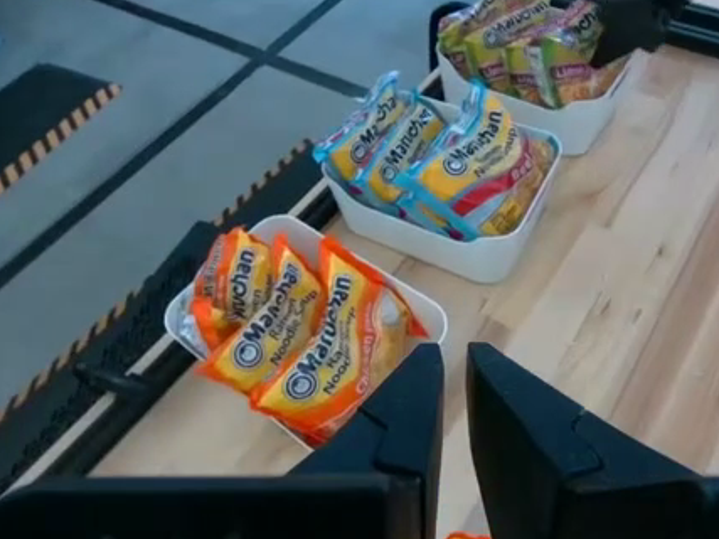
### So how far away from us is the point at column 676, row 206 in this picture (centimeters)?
around 53.0 cm

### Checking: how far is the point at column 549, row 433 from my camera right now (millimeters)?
around 66 mm

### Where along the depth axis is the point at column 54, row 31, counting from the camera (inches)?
around 100.4 in

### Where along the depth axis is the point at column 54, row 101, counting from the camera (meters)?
around 2.228 m

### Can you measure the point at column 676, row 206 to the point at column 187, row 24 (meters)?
around 2.407 m

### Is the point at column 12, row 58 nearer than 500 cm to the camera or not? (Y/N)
Y

